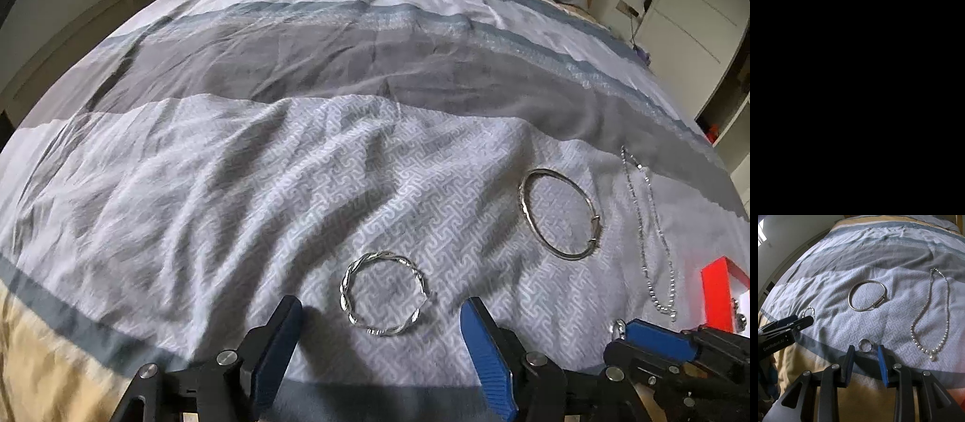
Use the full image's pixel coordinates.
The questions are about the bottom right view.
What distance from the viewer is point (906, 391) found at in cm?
4.5

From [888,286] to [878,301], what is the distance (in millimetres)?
37

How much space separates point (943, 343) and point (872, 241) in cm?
39.8

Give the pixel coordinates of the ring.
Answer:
(865, 345)

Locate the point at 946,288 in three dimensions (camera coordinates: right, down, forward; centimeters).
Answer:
(15.7, -5.8, 12.4)

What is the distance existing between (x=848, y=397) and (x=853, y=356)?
0.060 meters

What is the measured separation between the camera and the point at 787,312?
0.763ft

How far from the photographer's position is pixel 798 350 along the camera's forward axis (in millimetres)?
159

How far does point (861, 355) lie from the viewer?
0.120 meters

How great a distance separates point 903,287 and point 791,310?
0.918ft

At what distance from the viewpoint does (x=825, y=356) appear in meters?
0.138

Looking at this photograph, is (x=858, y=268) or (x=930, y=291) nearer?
(x=930, y=291)

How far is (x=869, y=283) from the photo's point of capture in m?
0.177

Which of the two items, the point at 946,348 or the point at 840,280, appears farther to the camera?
the point at 840,280

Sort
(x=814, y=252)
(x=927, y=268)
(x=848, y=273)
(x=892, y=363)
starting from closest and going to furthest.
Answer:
(x=892, y=363), (x=927, y=268), (x=848, y=273), (x=814, y=252)

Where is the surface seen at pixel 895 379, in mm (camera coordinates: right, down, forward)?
(27, 48, 63)

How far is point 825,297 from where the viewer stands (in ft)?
0.640

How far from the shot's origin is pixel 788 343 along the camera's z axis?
100mm
